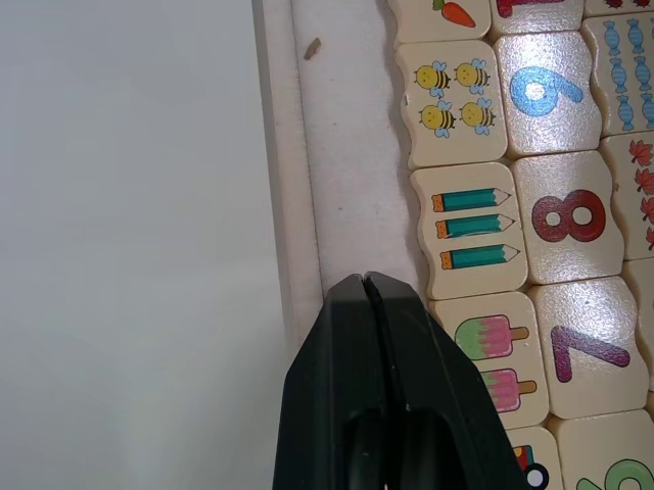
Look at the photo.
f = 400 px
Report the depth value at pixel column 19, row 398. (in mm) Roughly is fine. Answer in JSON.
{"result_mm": 102}
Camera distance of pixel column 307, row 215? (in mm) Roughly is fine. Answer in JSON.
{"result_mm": 108}
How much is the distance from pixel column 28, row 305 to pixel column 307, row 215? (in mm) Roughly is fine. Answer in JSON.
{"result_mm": 77}
